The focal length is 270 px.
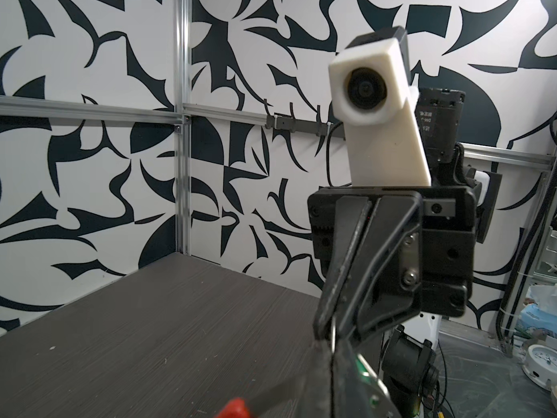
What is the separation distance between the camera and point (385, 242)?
0.116m

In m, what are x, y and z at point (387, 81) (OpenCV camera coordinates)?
(0.049, -0.053, 0.112)

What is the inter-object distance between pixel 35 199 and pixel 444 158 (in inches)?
31.00

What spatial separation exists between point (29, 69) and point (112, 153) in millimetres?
211

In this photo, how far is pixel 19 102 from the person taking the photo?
0.598 meters

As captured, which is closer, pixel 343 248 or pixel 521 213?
pixel 343 248

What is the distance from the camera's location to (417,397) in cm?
40.7

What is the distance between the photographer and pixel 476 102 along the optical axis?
549mm

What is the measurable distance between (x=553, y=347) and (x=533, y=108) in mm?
514

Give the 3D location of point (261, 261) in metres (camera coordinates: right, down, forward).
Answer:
(-0.047, 0.161, 0.925)

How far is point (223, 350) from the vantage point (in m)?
0.597

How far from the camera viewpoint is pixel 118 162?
801 millimetres

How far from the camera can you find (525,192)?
1.762 ft

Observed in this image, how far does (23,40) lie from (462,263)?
79.8 centimetres

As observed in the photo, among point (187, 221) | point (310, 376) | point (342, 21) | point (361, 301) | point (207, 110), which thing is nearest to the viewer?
point (310, 376)

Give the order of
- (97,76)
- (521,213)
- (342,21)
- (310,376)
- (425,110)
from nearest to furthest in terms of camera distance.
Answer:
(310,376)
(425,110)
(521,213)
(342,21)
(97,76)

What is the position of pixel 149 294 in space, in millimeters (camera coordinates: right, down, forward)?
(-321, 204, 776)

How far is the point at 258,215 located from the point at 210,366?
1.412 ft

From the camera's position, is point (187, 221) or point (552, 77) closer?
point (552, 77)

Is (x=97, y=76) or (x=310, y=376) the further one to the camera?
(x=97, y=76)

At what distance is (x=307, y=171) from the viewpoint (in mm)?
784

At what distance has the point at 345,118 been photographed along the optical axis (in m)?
0.132

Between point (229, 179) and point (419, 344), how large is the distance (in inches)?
27.60
